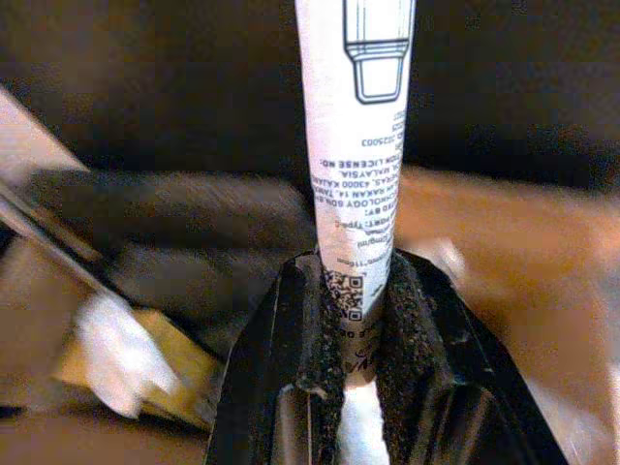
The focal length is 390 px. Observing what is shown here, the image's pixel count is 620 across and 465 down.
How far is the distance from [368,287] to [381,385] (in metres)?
0.026

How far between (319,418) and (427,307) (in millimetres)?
26

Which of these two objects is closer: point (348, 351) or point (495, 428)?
point (495, 428)

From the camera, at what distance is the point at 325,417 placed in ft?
0.204

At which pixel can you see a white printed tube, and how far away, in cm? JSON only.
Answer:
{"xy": [354, 116], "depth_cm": 6.1}

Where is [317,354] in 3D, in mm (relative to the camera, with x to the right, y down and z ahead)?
(1, 20, 63)

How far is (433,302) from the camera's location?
0.232ft

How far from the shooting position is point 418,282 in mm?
75

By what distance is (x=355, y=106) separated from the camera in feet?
0.199

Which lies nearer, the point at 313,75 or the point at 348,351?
the point at 313,75

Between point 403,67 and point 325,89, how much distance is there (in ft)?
0.040

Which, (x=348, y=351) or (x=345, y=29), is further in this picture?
(x=348, y=351)

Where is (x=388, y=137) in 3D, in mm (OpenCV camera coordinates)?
(13, -15, 63)

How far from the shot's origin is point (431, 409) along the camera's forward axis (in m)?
0.064

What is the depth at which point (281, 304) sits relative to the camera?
0.236ft

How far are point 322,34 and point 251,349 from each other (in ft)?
0.169

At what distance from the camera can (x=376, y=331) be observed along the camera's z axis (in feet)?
0.268

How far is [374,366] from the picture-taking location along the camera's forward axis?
88 mm
